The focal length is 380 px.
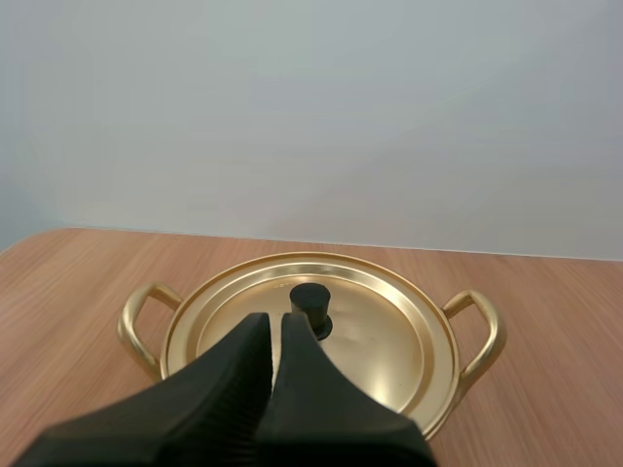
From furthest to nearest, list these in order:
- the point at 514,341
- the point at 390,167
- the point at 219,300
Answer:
the point at 390,167, the point at 514,341, the point at 219,300

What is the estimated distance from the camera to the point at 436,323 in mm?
233

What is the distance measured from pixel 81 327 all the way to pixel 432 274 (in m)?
0.333

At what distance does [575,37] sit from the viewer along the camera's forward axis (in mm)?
325

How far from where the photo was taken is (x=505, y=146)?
0.378 metres

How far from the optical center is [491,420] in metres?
0.253

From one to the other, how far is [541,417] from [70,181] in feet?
1.671

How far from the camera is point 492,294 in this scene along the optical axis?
1.227 feet

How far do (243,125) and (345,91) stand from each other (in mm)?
107

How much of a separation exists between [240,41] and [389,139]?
0.168m

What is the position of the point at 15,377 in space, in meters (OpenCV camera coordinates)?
(-0.219, 0.104, 0.271)

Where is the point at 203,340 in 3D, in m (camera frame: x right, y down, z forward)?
(-0.069, 0.065, 0.227)

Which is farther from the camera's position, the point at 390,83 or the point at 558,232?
the point at 558,232

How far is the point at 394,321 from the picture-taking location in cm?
24.0

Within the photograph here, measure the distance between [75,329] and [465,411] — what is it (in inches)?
12.33

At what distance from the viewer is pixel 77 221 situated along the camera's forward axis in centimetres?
46.1

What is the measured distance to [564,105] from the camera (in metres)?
0.355

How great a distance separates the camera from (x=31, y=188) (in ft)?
1.448

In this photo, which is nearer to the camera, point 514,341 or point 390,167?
point 514,341

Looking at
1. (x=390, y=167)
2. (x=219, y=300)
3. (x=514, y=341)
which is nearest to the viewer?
(x=219, y=300)

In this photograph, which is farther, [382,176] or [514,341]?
[382,176]

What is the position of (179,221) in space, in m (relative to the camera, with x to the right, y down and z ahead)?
(-0.166, -0.014, 0.451)

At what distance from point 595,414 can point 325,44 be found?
1.177 feet
